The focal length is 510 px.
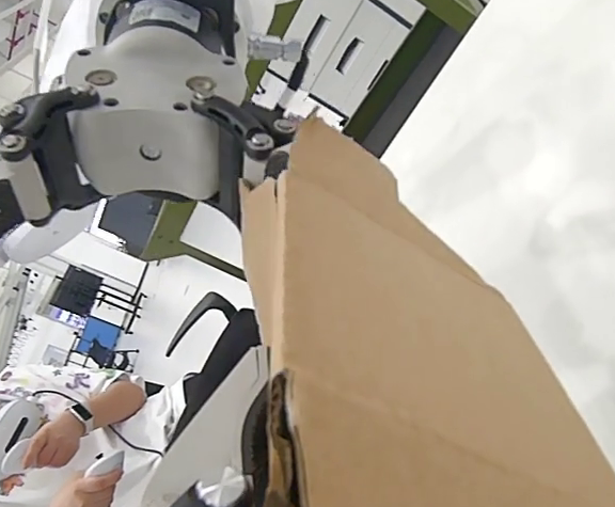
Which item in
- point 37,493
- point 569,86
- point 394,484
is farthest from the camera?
point 37,493

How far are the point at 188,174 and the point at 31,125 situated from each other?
57mm

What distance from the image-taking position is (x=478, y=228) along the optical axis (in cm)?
36.6

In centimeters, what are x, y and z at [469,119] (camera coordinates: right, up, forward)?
(13.2, 11.1, 43.6)

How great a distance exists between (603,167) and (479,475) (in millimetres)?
268

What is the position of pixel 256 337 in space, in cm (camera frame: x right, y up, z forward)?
(-7.3, -11.6, 71.0)

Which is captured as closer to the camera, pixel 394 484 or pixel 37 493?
pixel 394 484

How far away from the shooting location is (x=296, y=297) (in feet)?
0.284

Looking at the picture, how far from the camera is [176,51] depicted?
218 mm

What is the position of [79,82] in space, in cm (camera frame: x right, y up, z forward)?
(-8.6, 6.4, 20.0)

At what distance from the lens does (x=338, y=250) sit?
0.355ft

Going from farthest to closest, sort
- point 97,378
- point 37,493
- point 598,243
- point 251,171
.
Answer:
1. point 97,378
2. point 37,493
3. point 598,243
4. point 251,171

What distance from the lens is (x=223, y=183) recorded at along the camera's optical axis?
209 millimetres

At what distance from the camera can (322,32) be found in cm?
147.6

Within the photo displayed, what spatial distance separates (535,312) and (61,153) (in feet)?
0.823

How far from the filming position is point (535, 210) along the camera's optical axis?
322mm

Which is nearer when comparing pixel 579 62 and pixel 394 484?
pixel 394 484

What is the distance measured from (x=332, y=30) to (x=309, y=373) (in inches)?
60.09

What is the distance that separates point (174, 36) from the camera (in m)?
0.220

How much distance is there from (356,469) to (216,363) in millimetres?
700

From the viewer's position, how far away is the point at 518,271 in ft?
1.027

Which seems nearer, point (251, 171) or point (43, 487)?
point (251, 171)

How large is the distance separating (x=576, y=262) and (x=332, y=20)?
4.363 feet
